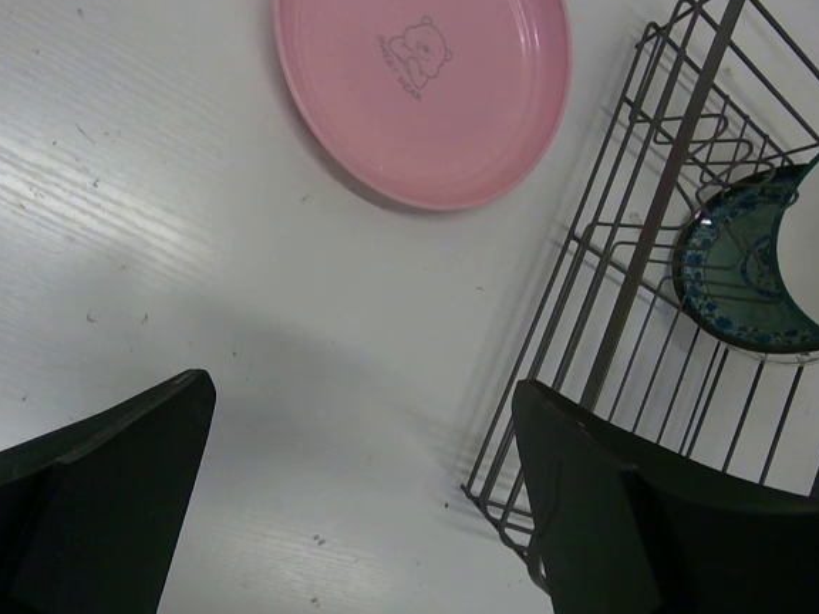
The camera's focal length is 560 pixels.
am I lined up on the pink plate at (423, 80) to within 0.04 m No
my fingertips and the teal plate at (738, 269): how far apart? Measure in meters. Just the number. 0.402
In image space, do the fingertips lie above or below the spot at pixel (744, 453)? Above
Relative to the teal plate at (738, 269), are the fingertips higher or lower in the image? Lower
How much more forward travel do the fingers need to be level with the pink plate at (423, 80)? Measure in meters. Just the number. 0.254
